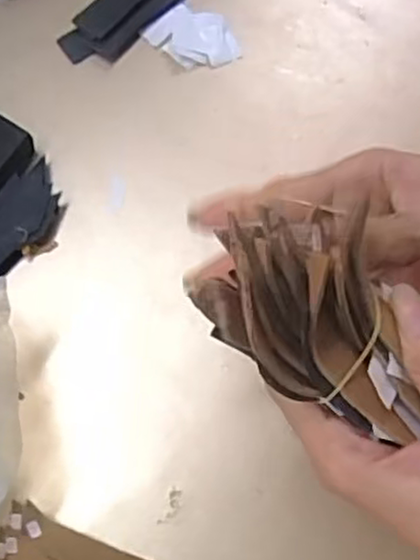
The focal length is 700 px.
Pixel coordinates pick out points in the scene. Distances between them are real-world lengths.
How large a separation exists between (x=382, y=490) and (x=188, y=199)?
0.24m

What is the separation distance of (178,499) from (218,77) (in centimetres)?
26.5

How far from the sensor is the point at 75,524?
0.37 meters

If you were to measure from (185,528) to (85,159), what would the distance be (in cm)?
22.9

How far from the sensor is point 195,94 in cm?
45.7

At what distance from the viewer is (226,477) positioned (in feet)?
1.21

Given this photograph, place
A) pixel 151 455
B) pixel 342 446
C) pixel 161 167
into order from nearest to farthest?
pixel 342 446, pixel 151 455, pixel 161 167

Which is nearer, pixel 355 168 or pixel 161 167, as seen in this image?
pixel 355 168

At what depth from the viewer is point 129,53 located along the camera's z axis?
46.5 centimetres

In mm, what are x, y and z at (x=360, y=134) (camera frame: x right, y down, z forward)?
(93, -90, 447)

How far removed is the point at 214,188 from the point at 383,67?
13.5cm

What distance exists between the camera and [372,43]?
46.5 cm

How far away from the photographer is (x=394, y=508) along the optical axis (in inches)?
9.49

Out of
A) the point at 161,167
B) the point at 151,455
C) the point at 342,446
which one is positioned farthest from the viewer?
the point at 161,167

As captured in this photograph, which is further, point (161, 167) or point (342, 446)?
point (161, 167)

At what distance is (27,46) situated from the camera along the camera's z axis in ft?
1.53

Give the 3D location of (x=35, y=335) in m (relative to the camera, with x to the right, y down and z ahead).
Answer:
(-0.102, 0.033, 0.406)

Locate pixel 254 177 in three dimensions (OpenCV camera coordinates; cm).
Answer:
(2.7, -6.3, 44.3)

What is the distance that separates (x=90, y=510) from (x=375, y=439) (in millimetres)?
185

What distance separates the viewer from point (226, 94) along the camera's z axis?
0.46 metres

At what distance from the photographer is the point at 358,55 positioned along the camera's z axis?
0.46m

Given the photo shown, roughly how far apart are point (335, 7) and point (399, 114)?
8.8cm
